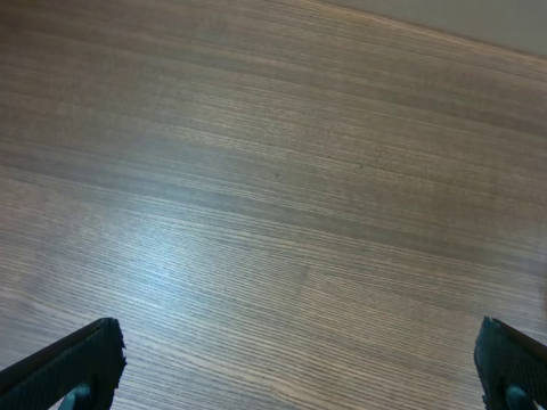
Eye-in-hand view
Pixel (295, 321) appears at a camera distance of 28.9 cm.
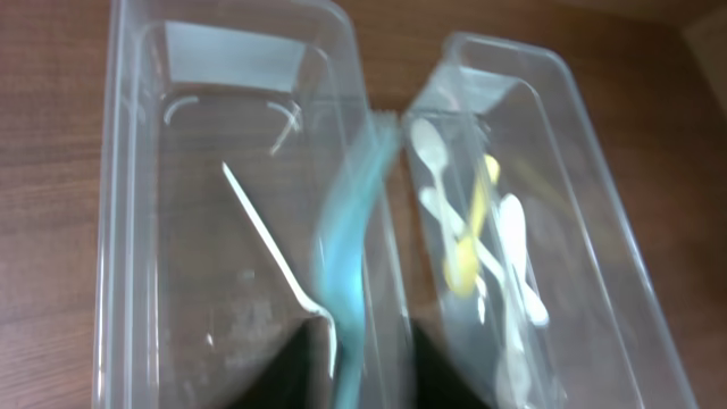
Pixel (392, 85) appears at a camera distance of 37.1 cm.
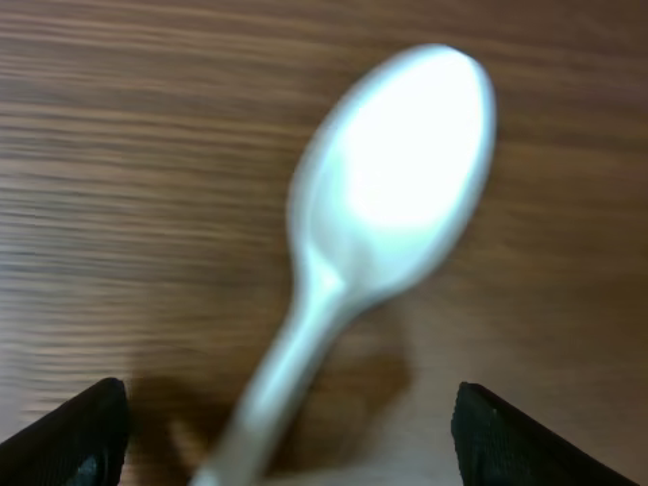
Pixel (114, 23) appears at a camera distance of 10.2 cm.
